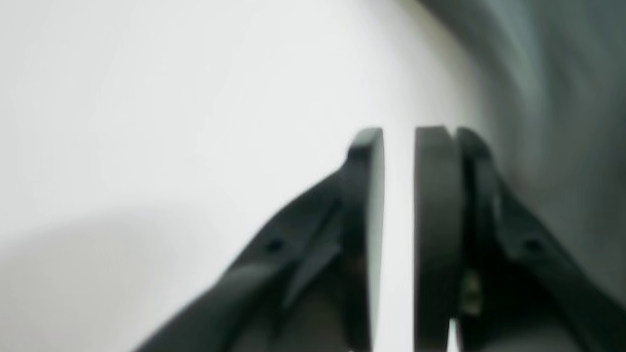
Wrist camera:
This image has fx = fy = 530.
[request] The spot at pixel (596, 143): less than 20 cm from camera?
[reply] Yes.
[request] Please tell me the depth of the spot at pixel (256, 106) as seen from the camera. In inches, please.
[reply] ~7.1 in.
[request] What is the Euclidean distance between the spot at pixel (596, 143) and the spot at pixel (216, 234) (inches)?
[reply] ~5.3 in.
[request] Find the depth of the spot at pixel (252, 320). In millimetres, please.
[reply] ~71 mm.
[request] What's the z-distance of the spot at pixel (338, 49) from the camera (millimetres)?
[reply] ~174 mm.
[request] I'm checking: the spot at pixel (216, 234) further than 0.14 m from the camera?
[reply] Yes.
